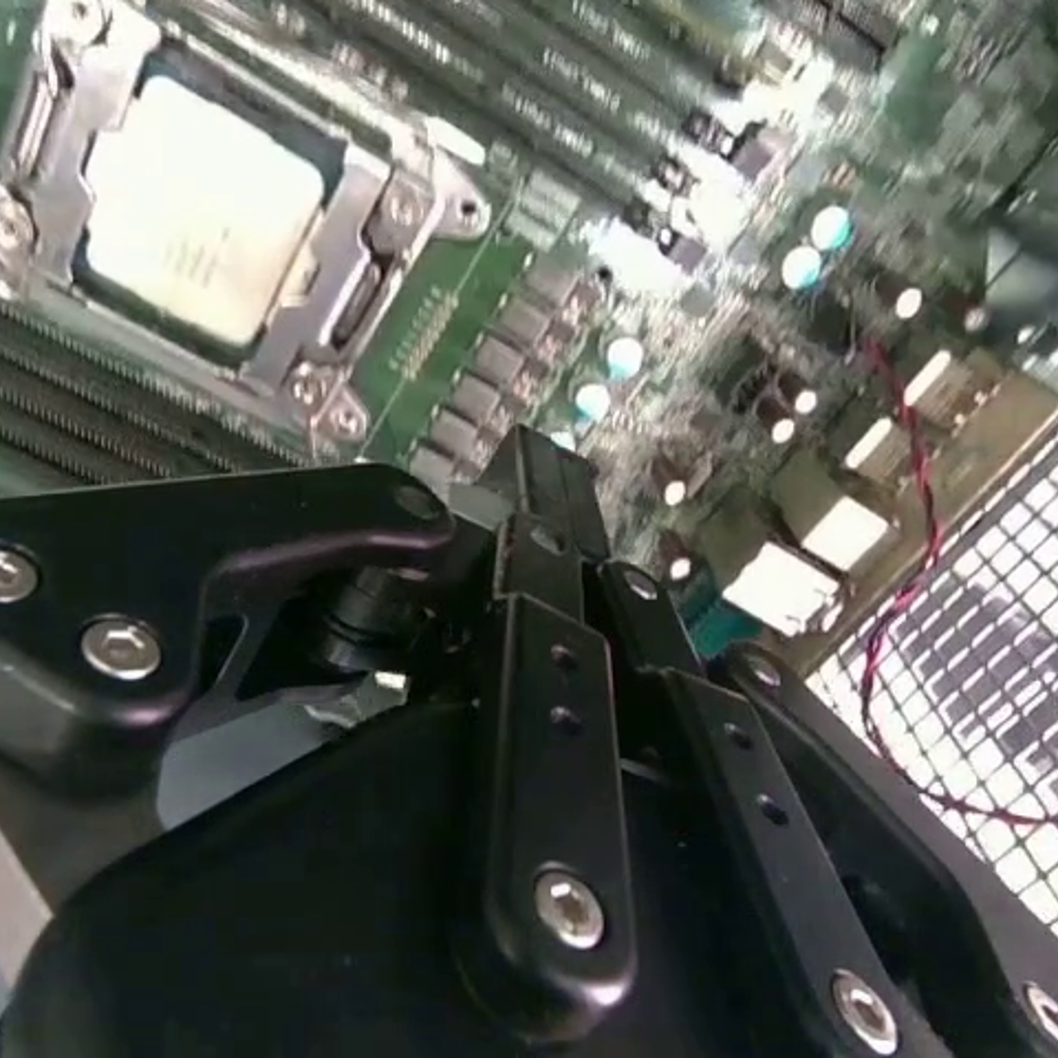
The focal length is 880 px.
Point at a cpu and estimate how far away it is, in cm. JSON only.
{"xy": [197, 195], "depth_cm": 17.9}
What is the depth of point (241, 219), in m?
0.182
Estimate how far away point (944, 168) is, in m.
0.183
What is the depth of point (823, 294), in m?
0.195
